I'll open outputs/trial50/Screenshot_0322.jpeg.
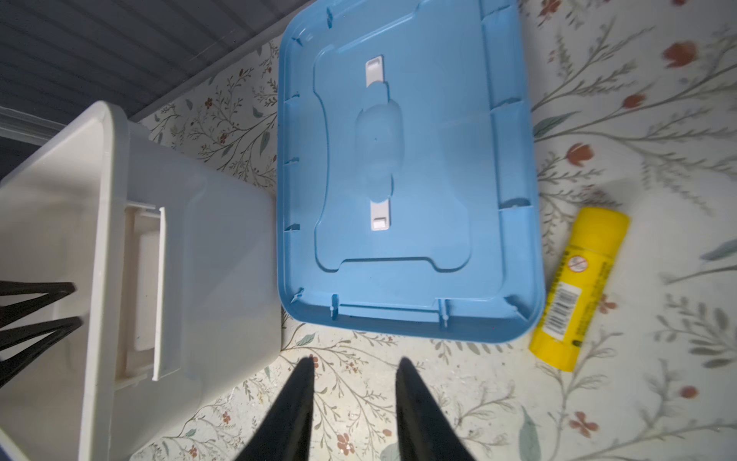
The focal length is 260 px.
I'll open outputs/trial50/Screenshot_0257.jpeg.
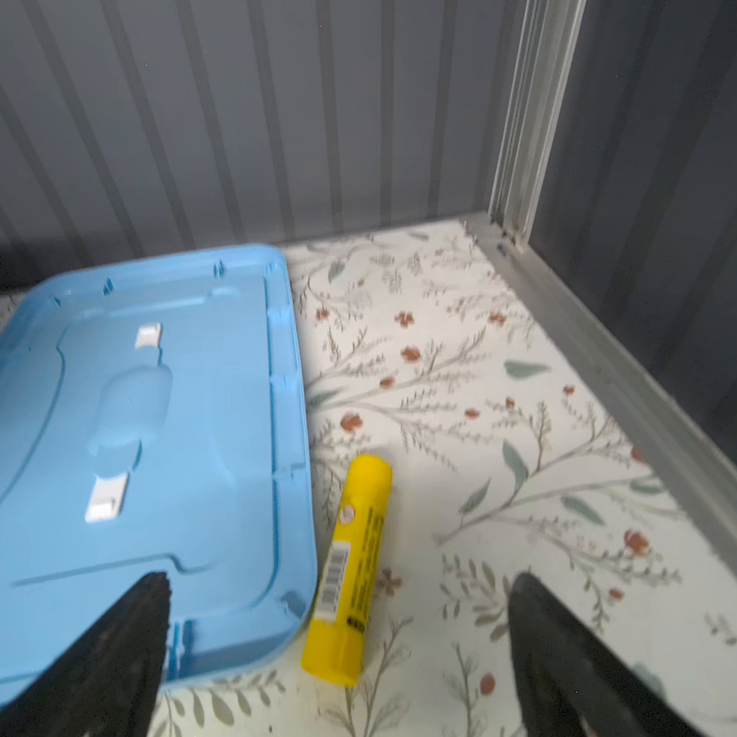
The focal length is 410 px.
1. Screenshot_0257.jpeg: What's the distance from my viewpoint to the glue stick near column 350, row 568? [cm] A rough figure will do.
19
